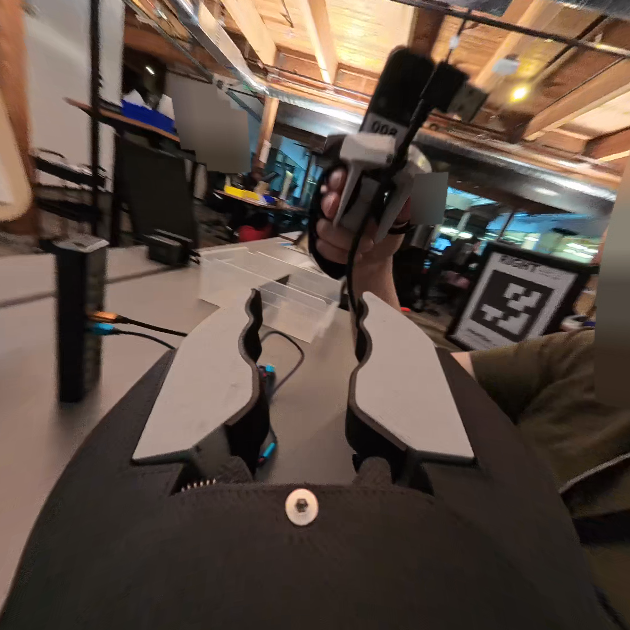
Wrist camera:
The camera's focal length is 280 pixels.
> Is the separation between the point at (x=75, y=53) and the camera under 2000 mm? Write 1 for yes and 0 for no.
0
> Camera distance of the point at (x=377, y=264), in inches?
Approx. 11.3 in.
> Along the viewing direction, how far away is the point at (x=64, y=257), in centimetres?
Approx. 23.4 cm.
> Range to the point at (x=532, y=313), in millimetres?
Approx. 685 mm.
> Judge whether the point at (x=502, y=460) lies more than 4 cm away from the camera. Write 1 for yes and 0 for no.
1
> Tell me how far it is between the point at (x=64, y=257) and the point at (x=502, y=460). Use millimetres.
Approx. 317 mm.
